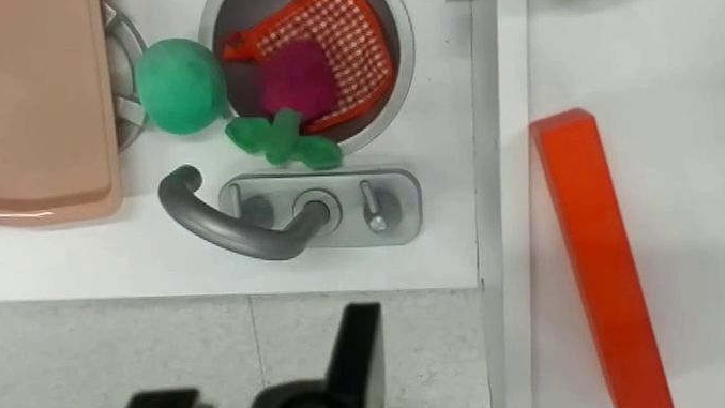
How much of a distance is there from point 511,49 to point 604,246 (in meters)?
0.062

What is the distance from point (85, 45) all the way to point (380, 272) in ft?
0.894

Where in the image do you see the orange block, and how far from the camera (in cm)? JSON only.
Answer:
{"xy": [604, 273], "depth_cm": 20.7}

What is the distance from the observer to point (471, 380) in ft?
3.677

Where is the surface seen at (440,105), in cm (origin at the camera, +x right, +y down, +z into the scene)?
(6.1, -7.6, 60.5)

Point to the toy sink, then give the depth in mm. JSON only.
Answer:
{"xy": [405, 39], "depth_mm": 600}

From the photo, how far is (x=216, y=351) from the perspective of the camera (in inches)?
45.12

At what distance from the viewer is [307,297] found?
43.95 inches

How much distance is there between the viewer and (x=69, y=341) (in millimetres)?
1175

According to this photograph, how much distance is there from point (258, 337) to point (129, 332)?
7.26 inches

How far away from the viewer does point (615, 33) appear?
221mm

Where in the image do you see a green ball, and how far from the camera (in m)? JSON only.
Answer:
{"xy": [181, 86], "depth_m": 0.570}

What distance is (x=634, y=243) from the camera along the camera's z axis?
231 millimetres

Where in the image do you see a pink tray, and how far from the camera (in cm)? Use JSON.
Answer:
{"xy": [4, 65], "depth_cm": 61.2}

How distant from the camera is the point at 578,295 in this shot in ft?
0.766

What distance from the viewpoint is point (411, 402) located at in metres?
1.138

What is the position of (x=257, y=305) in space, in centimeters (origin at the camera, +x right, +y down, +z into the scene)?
(-14.5, 14.4, 112.6)

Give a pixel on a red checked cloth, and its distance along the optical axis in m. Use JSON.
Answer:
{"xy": [358, 39], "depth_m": 0.629}

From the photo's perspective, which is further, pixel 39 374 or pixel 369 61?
pixel 39 374

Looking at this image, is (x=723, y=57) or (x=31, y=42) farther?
(x=31, y=42)

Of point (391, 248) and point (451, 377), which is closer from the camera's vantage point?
point (391, 248)

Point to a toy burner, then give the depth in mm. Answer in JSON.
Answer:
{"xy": [127, 114], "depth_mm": 610}

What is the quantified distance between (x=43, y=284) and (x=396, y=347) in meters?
0.574
